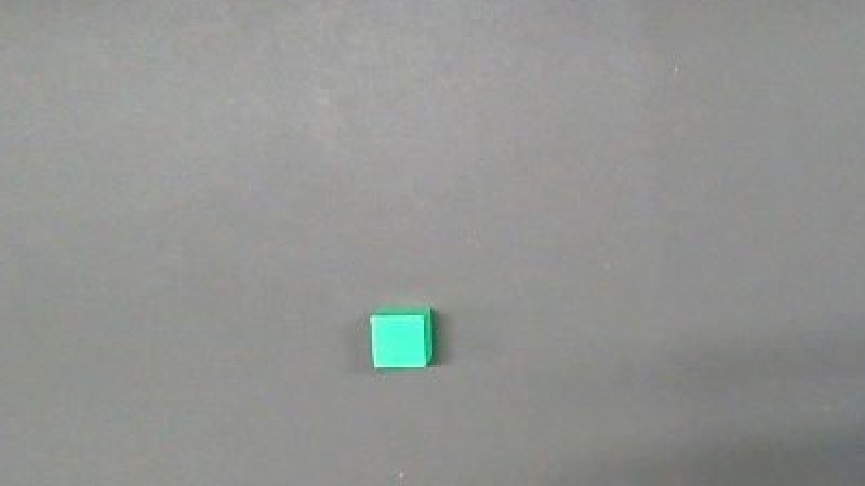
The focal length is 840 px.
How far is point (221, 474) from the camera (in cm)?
61.9
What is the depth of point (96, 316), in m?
0.595
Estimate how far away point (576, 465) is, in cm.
61.0
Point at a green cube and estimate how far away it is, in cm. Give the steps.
Position in the image: (401, 331)
Edge pixels: (402, 307), (402, 368)
Apparent size = 368 − 307 = 61 px
Actual size ≈ 4.1 cm
Distance = focal length × actual size ÷ apparent size = 840 × 4.1 ÷ 61 = 56.5 cm
